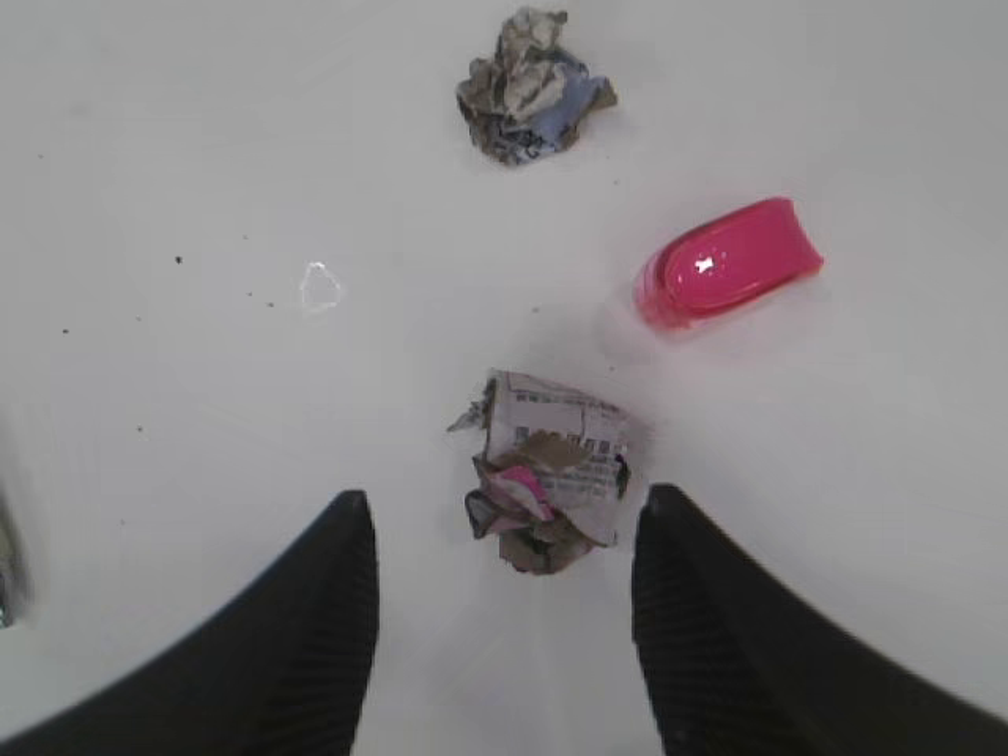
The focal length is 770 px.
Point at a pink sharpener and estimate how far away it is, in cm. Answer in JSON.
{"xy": [747, 252], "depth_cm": 15.9}
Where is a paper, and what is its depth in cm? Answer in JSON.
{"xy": [526, 98], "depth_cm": 17.9}
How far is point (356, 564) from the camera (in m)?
0.102
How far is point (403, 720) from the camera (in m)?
0.190
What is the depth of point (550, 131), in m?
0.195
